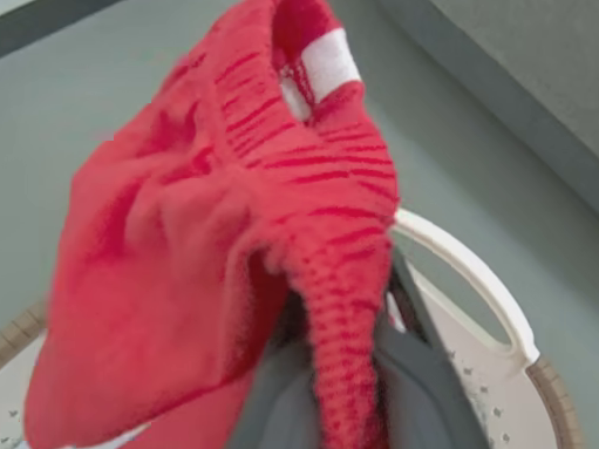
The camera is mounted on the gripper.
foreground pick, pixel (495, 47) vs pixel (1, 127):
pixel (495, 47)
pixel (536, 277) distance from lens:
0.455 m
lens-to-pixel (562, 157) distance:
0.409 m
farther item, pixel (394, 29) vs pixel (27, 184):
pixel (394, 29)
